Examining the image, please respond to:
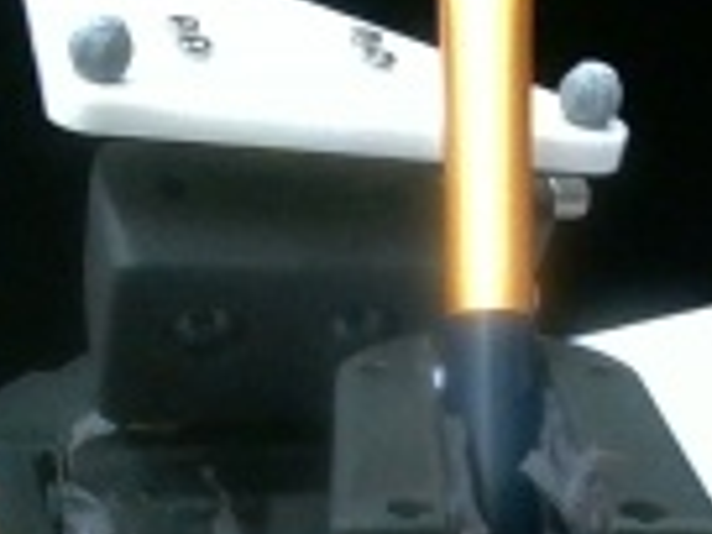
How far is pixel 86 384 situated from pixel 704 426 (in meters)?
0.409

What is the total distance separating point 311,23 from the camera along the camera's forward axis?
0.137 metres

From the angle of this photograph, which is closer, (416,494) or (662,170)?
(416,494)

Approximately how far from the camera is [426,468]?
79mm

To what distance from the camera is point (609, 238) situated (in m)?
1.341

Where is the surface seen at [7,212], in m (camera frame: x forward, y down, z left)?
(1.152, -0.053, 0.347)

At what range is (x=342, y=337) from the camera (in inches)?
5.61

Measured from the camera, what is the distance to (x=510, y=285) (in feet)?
0.303

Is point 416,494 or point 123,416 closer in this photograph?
point 416,494

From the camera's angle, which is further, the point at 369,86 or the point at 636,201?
the point at 636,201

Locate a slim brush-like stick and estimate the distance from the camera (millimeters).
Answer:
(489, 128), 94 millimeters

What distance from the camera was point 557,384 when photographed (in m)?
0.094

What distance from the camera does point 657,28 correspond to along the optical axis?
1.276 meters

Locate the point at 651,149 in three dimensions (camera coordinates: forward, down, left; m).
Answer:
(1.322, -0.133, -0.339)

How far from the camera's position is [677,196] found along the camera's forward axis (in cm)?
135.4

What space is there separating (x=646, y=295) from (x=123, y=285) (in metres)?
1.318

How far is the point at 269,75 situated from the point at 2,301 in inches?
43.98
